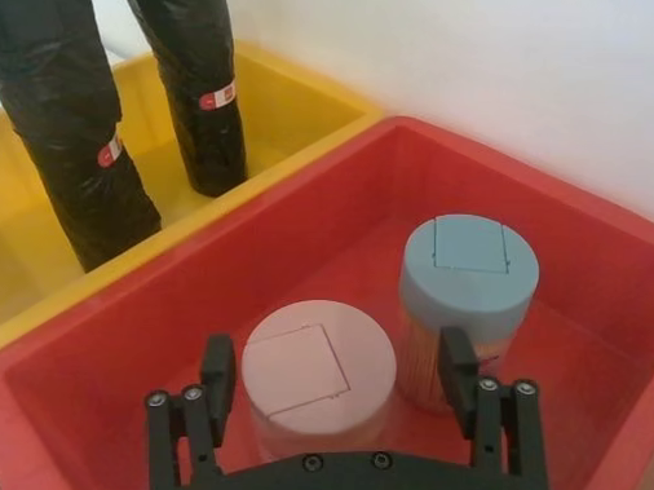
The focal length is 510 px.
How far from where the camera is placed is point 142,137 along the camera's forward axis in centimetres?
36.6

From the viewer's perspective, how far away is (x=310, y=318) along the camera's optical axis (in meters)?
0.172

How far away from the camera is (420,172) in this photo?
10.97 inches

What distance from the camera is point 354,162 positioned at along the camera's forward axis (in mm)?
266

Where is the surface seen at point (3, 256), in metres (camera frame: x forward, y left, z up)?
(0.301, 0.196, -0.007)

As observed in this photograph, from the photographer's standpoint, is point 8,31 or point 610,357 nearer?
point 8,31

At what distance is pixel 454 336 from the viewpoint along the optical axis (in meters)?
0.169

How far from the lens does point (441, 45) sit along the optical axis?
262 mm

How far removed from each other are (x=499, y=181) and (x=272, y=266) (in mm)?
119

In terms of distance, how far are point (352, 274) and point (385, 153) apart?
7.0 centimetres

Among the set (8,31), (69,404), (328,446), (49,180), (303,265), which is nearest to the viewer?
(328,446)

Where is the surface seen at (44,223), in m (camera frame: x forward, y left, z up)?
(0.320, 0.182, 0.014)

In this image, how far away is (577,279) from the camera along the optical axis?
24.2 cm

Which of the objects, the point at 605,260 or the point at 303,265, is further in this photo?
the point at 303,265

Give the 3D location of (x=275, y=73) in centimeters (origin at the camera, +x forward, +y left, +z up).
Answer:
(32.9, 3.3, 11.2)

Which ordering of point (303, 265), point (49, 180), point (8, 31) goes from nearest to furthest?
1. point (8, 31)
2. point (49, 180)
3. point (303, 265)

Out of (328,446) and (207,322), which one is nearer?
(328,446)

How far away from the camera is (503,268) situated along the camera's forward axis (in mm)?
185

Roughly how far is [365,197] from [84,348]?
161 mm

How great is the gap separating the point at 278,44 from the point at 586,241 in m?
0.232

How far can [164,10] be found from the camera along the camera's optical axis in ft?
0.829

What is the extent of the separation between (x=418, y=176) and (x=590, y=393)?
13.5 cm

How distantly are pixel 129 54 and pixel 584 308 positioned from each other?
18.11 inches
